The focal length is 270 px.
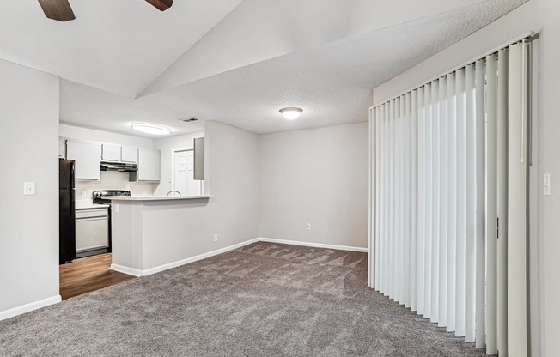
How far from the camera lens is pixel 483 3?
1.66 metres

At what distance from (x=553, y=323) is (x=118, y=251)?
4.55 metres

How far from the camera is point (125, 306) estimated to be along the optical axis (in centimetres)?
265

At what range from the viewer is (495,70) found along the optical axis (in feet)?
6.02

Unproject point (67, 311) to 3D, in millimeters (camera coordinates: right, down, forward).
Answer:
(-2003, 1250, 2572)

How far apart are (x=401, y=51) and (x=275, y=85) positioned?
131cm

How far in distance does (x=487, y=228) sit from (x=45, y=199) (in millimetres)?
3845

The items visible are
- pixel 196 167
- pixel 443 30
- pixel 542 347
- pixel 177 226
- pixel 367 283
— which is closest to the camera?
pixel 542 347

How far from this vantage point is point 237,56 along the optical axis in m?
2.57

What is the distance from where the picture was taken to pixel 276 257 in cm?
452

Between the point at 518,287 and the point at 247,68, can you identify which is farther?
the point at 247,68

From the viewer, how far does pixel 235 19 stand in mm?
2588

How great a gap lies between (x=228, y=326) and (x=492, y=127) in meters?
2.50

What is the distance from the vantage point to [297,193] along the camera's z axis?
545 centimetres

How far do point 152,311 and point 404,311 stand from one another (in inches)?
92.5

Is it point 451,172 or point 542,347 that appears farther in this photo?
point 451,172

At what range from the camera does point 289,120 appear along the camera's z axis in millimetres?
4664

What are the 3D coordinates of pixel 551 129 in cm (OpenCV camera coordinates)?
(148, -27, 149)

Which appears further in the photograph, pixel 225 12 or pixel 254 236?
pixel 254 236

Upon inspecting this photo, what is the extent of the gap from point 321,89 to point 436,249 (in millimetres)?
2036

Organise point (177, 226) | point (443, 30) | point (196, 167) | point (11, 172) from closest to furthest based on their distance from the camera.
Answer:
point (443, 30), point (11, 172), point (177, 226), point (196, 167)

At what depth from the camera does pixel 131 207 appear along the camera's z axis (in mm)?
3799

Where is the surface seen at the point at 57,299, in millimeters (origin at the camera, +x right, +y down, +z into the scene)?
(-2253, 1220, 2760)
